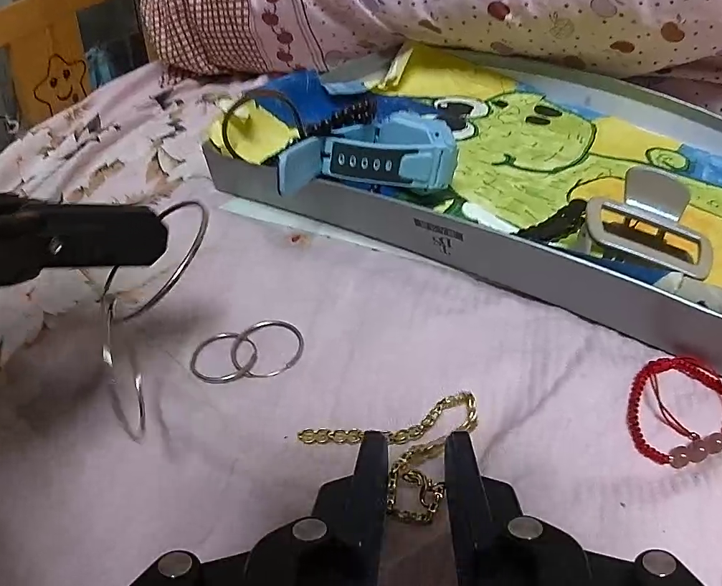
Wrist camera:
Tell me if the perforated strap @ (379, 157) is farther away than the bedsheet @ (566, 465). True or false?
True.
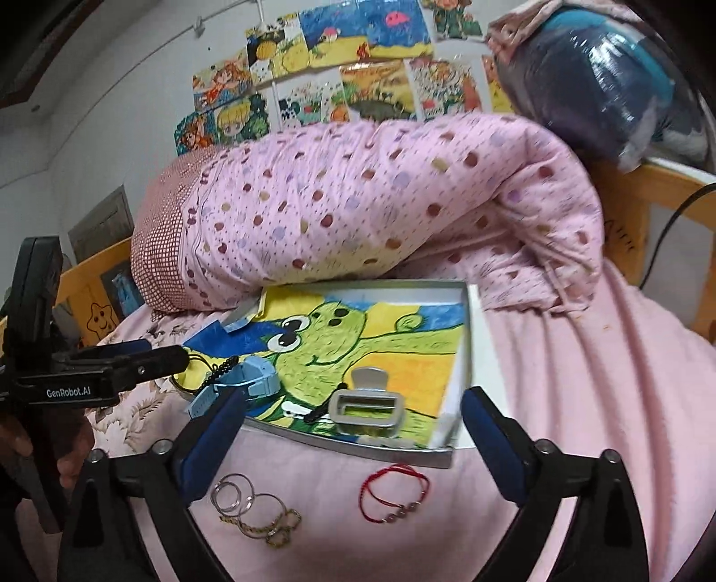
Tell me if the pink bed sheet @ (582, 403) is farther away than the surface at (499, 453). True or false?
True.
